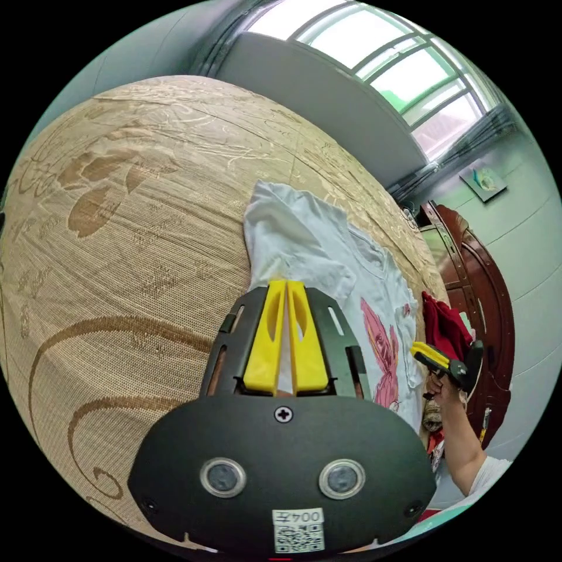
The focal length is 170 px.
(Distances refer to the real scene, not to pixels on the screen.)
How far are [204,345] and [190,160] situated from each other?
0.267 metres

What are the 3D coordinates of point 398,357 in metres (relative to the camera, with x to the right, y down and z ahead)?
(0.278, 0.172, 0.316)

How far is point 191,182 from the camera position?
180mm

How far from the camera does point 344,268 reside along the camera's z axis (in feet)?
0.942

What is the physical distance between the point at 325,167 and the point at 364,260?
369 millimetres

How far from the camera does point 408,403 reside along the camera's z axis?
0.930 ft

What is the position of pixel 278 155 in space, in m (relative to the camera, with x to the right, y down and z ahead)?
(-0.010, -0.315, 0.325)

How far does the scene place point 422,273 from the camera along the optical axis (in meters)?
0.802

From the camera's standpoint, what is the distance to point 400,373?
29.9 centimetres

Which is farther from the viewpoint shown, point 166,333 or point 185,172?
point 185,172

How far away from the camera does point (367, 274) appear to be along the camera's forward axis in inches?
13.53

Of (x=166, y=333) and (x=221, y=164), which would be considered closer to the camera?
(x=166, y=333)

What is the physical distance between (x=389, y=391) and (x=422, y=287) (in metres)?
0.700

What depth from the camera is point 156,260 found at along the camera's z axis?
133 mm

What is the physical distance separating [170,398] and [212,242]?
164mm

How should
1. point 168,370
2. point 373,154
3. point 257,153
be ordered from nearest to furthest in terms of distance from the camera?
point 168,370
point 257,153
point 373,154

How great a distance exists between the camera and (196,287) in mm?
149

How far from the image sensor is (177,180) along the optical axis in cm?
16.8

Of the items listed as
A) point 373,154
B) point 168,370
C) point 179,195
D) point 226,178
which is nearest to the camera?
point 168,370

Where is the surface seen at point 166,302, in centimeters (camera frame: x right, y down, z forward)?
(-10.7, 1.6, 12.9)

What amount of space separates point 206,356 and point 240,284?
0.269ft

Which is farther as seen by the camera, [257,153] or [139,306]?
[257,153]

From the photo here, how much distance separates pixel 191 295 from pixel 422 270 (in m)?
1.211
